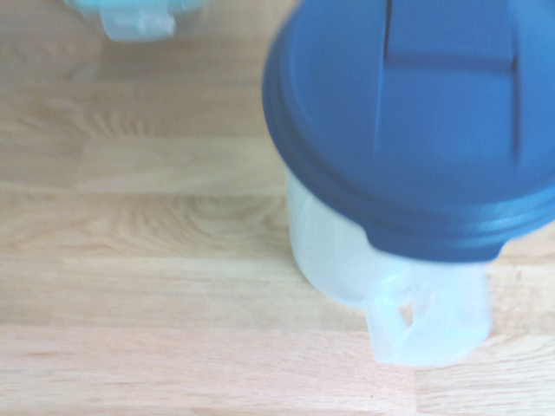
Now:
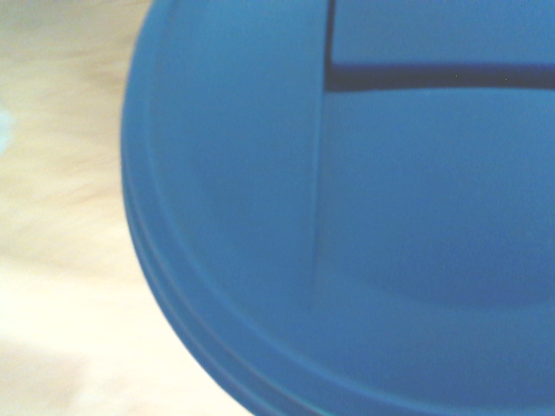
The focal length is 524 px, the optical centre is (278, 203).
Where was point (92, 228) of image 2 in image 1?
[43, 267]
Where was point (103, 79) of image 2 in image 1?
[39, 115]
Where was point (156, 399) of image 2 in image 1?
out of view
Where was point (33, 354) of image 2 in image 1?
out of view
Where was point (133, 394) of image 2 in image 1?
out of view
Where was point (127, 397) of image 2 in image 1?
out of view
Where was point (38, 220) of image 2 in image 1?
out of view
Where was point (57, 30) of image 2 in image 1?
out of view
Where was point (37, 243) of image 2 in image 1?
out of view
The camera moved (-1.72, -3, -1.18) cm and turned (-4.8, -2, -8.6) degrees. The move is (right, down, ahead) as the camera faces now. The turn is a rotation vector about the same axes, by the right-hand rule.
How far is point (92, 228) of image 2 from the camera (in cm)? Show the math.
Match in image 1: (43, 267)
Lens distortion: small
With the camera's turn undone = (43, 267) rotated by (4.8, 2, 8.6) degrees = (62, 189)
Parallax in y = 189 - 228 = -39 px
Pixels from centre = 189 - 203 = -14 px
Depth = (focal length × move down - pixels from centre × move ahead) / parallax = (524 × (-3) - (-14) × (-1.18)) / (-39) = (-1572 - 16.52) / (-39) = -1588.52 / (-39) = 40.7 cm
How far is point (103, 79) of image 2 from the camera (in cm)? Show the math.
Match in image 1: (39, 115)
Lens distortion: small
With the camera's turn undone = (39, 115) rotated by (4.8, 2, 8.6) degrees = (75, 37)
Parallax in y = 37 - 79 = -42 px
Pixels from centre = 37 - 203 = -166 px
Depth = (focal length × move down - pixels from centre × move ahead) / parallax = (524 × (-3) - (-166) × (-1.18)) / (-42) = (-1572 - 195.88) / (-42) = -1767.88 / (-42) = 42.1 cm
